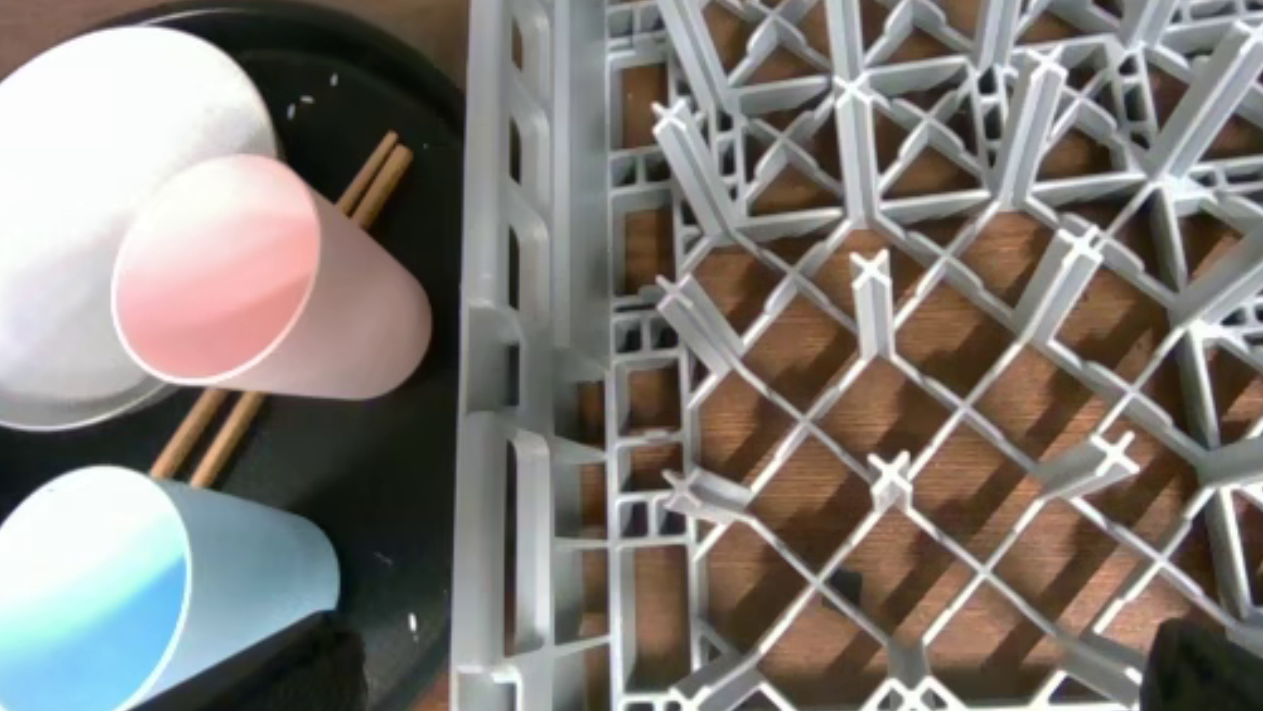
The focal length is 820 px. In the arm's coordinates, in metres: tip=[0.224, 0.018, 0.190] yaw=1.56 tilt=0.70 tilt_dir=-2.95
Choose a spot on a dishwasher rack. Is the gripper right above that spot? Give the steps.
Dishwasher rack: at (485, 286)
Where the gripper would land: (842, 603)
Offset right in the picture ≈ -0.092 m
Offset up in the picture ≈ 0.085 m
Picture right, in the arm's axes = (cos(yaw), sin(yaw)) = (cos(1.56), sin(1.56)) = (0.011, 1.000)
Picture up, in the arm's axes = (-sin(yaw), cos(yaw)) = (-1.000, 0.011)
Move = offset right × picture right + offset up × picture up = -0.092 × (0.011, 1.000) + 0.085 × (-1.000, 0.011) = (-0.086, -0.091) m
Goal = tip + move = (0.224, 0.018) + (-0.086, -0.091) = (0.138, -0.073) m
Distance to move = √((-0.086)² + (-0.091)²) = 0.125 m
Lined up (within 0.02 m)? 0.125 ≥ 0.02, so no
